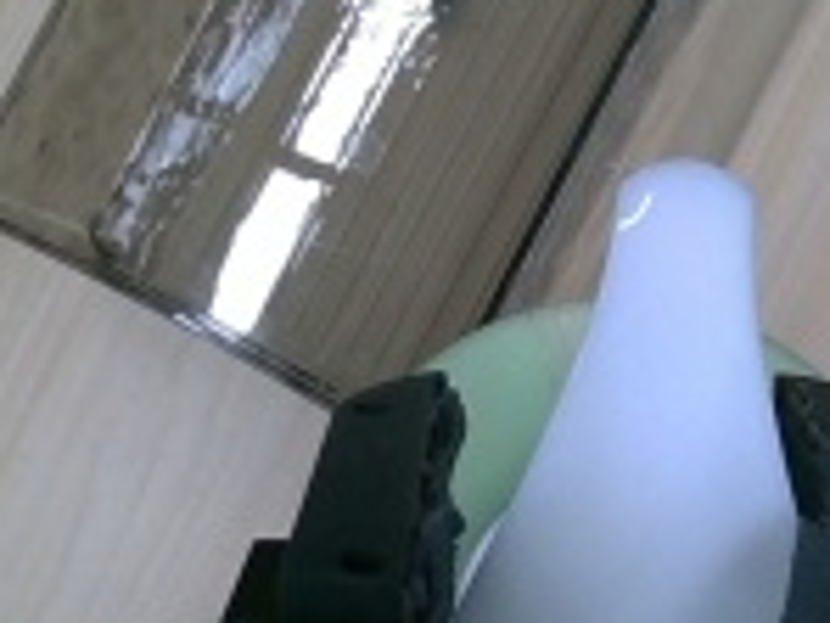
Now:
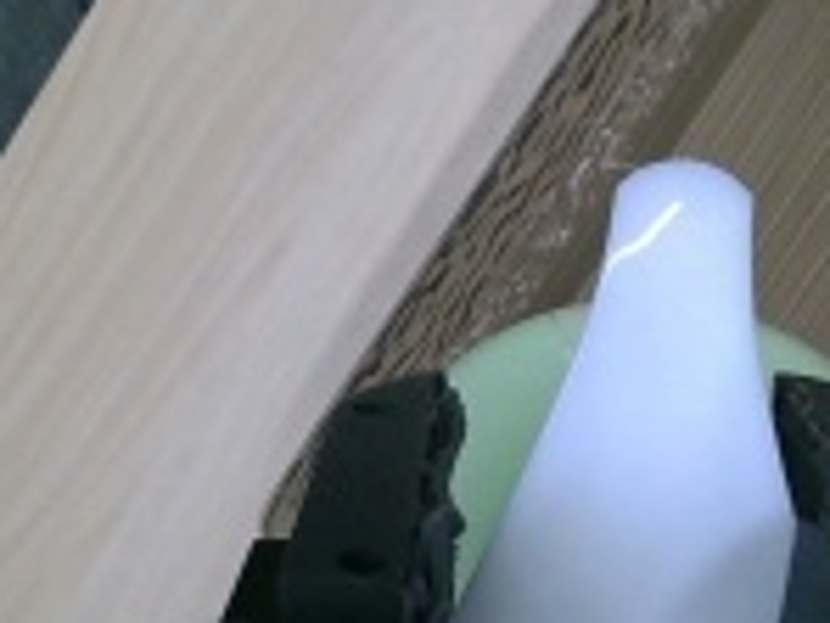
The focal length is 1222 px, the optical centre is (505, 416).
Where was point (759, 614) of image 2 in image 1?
moved
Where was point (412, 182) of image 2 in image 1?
out of view
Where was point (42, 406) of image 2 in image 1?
out of view
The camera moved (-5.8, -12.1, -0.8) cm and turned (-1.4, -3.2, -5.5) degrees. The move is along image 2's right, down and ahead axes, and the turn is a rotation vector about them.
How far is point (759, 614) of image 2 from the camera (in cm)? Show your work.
In image 1: it moved, so can't triangulate
Depth: about 9.5 cm
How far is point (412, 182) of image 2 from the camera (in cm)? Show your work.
In image 1: out of view, so can't triangulate
Depth: about 43.8 cm
